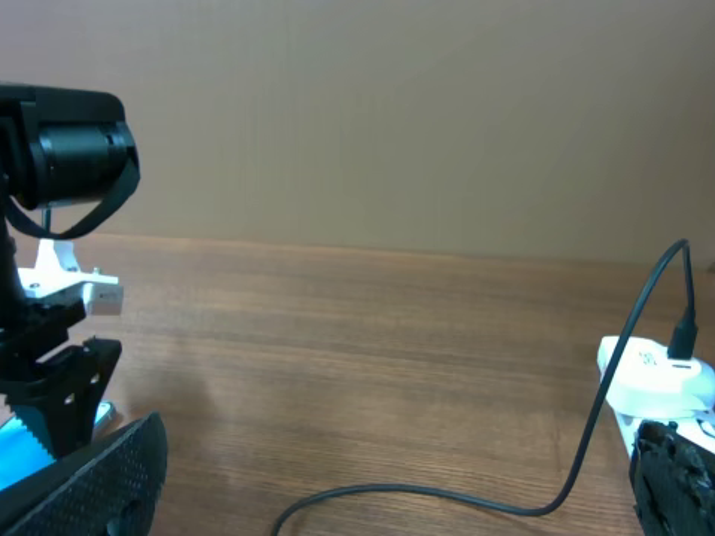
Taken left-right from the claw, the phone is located 10 inches left.
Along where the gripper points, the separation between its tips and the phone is 6 inches.
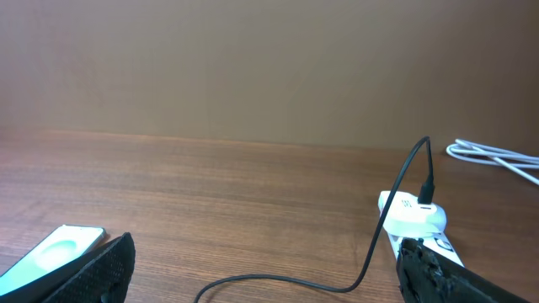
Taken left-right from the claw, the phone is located 10 inches left.
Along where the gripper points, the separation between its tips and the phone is 7 inches.
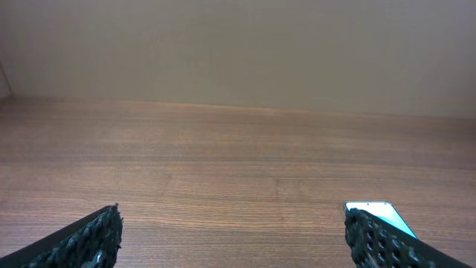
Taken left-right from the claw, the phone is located 8 inches right.
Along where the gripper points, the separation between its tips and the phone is 7 inches.
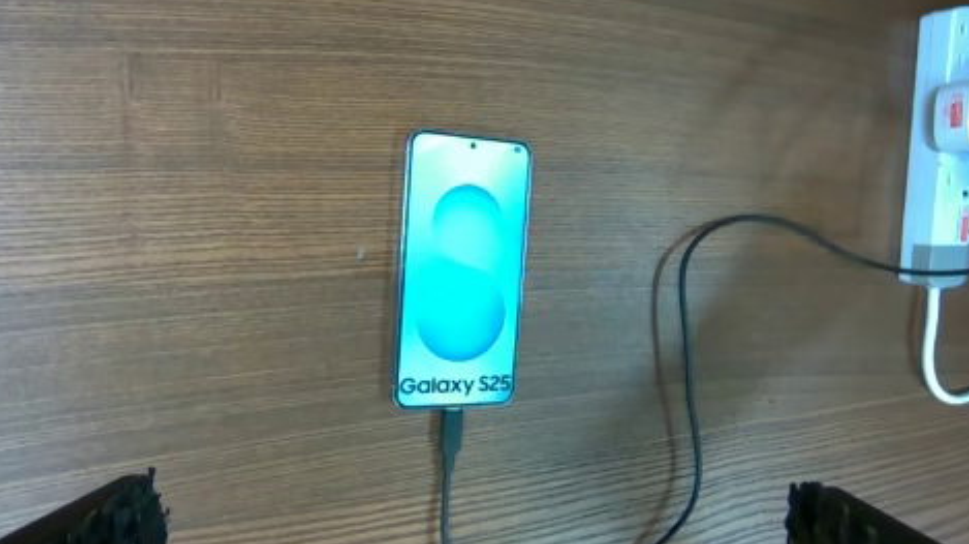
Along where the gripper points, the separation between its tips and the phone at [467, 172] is 11 inches.
